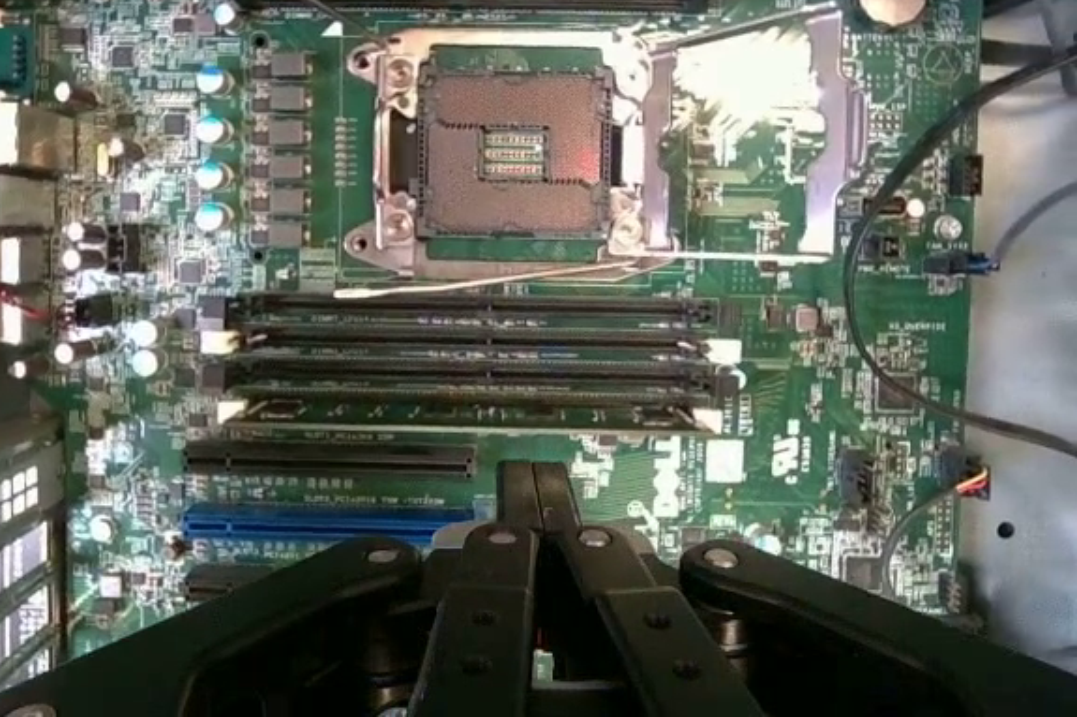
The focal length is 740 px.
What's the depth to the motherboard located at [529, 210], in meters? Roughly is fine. Roughly 0.23 meters.
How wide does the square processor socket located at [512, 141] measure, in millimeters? Probably around 57 millimeters.
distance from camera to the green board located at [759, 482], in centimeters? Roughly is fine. The camera is 23 centimeters from the green board located at [759, 482].
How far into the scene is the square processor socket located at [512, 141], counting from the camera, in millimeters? 225 millimeters or so.
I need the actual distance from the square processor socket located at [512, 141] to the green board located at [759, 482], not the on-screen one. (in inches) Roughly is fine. The distance is about 5 inches.
